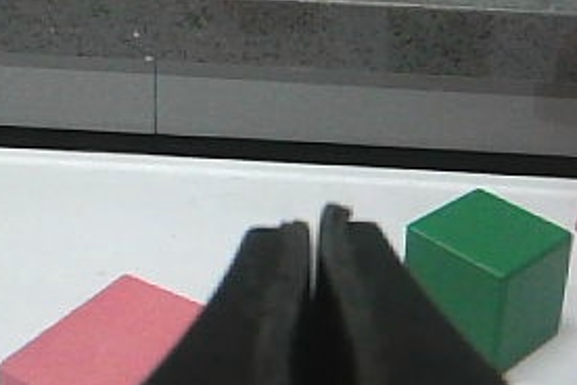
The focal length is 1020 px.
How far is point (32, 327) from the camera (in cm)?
42.8
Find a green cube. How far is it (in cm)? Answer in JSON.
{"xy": [488, 258], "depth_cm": 39.6}
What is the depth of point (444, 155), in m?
0.575
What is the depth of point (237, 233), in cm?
50.1
